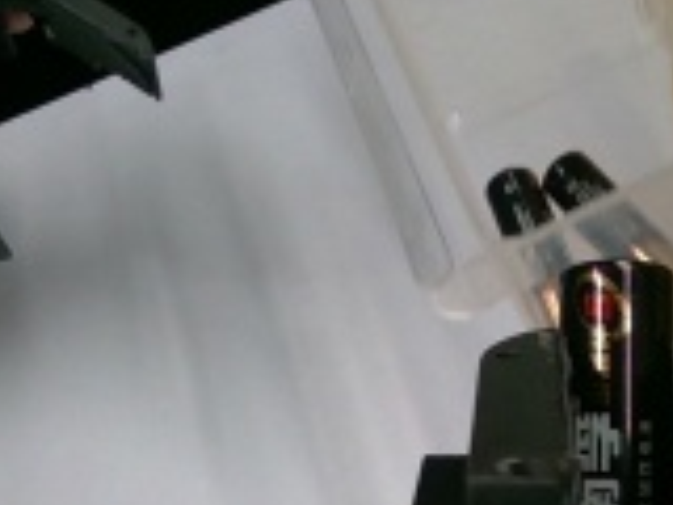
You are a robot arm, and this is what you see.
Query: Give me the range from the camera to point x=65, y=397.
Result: 41.4 centimeters
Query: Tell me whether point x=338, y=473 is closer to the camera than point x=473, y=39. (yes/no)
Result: no
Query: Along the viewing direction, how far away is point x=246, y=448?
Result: 36.6 centimeters
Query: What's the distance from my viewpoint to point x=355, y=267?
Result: 39.9 centimeters
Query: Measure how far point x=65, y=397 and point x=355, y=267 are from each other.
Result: 13.4 centimeters
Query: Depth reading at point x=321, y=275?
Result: 40.3 centimeters
